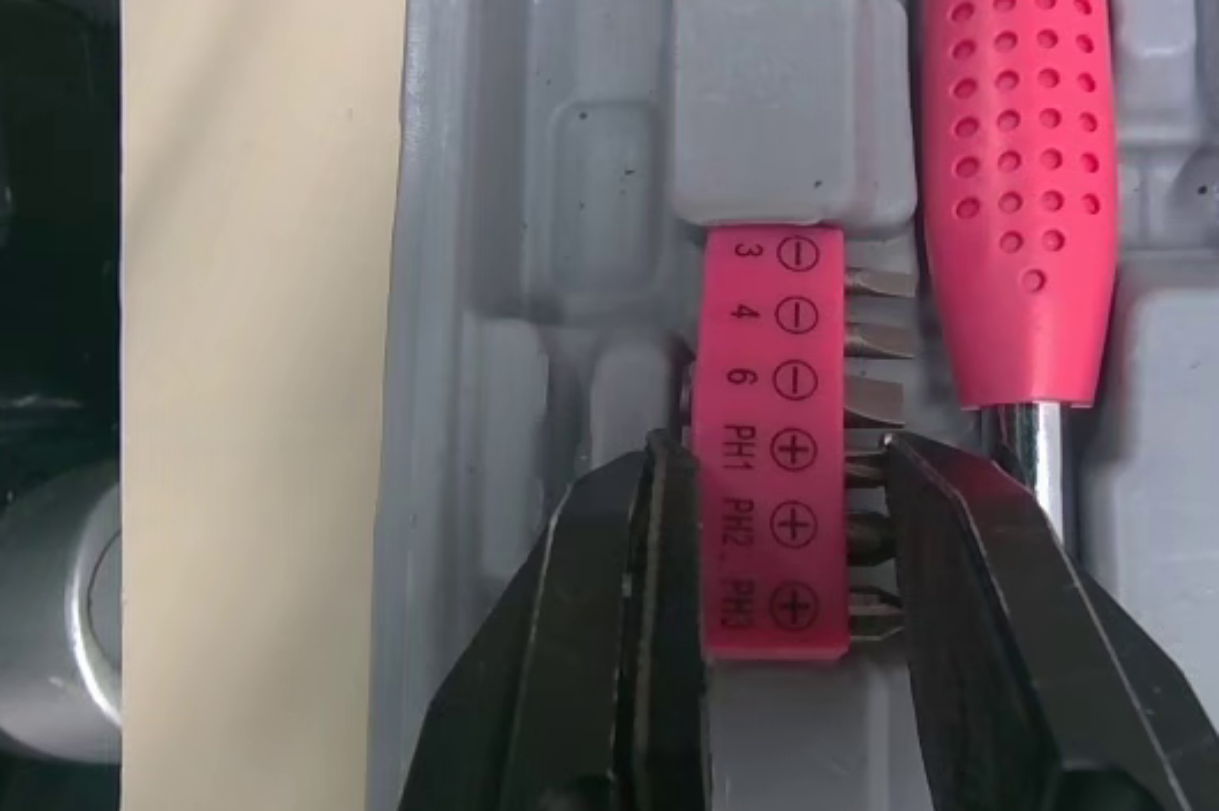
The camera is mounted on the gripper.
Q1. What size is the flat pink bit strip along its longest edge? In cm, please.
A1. It measures roughly 4.6 cm.

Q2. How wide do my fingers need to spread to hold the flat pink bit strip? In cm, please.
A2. Around 1.6 cm, I'd say.

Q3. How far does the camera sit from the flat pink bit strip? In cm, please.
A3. 9.8 cm.

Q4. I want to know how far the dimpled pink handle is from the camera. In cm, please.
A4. Maybe 9.6 cm.

